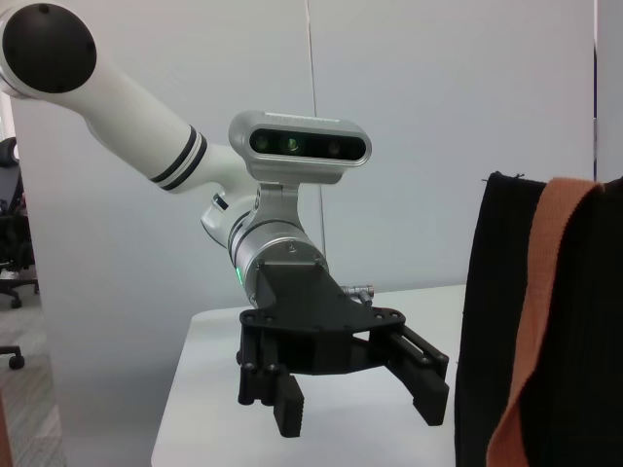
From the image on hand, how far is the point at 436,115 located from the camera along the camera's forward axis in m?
0.847

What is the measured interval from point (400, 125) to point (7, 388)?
2181 millimetres

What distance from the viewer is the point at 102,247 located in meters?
0.819

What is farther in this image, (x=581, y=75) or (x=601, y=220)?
(x=581, y=75)

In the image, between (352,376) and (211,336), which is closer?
(352,376)

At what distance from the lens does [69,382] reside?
847mm

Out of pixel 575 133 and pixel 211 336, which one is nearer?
pixel 211 336

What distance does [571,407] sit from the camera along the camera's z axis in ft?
0.840

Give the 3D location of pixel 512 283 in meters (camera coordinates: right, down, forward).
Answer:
(0.096, 0.024, 0.293)

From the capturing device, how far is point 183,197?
82.1 cm

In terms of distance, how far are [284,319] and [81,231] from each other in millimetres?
587

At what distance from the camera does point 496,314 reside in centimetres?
30.0

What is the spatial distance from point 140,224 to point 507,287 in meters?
0.626

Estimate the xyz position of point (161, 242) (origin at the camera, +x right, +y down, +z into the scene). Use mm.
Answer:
(-220, 11, 828)

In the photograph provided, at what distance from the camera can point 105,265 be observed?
823mm

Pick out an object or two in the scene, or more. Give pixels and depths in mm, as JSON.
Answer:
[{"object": "bag", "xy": [495, 291], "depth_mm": 302}]

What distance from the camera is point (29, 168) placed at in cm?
78.9

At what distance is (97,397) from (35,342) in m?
2.285
